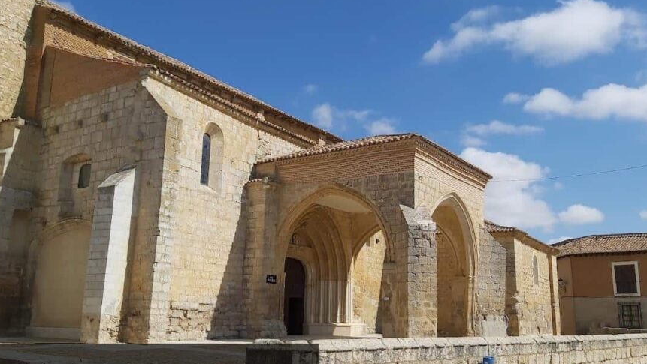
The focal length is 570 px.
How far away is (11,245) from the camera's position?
14.9 metres

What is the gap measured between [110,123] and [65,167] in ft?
6.73

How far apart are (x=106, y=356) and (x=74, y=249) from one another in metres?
5.78

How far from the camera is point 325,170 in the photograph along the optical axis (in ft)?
50.9

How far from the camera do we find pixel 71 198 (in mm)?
15118

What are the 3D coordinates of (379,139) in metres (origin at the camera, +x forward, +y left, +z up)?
(14.71, -1.46, 1.09)

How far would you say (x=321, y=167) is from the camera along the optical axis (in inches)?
613

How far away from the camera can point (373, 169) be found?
14508mm

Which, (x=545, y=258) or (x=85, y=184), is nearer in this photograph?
(x=85, y=184)

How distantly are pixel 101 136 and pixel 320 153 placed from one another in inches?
220

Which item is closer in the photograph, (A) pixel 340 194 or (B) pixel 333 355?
(B) pixel 333 355

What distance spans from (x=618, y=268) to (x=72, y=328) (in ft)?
95.8

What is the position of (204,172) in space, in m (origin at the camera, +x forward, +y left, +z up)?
(15.28, 3.15, 0.24)

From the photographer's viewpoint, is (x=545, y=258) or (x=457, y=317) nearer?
(x=457, y=317)

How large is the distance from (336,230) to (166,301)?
7150mm

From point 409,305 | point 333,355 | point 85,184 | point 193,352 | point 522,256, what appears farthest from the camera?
point 522,256

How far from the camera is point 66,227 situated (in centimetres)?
1472

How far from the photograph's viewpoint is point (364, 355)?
21.4ft

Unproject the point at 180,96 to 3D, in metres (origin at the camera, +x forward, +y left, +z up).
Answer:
(14.61, 3.61, 2.17)

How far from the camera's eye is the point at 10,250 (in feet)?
48.5

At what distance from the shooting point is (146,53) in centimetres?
1754

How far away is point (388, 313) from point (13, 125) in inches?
432

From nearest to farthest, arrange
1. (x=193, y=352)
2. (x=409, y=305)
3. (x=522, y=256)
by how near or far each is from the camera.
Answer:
(x=193, y=352)
(x=409, y=305)
(x=522, y=256)
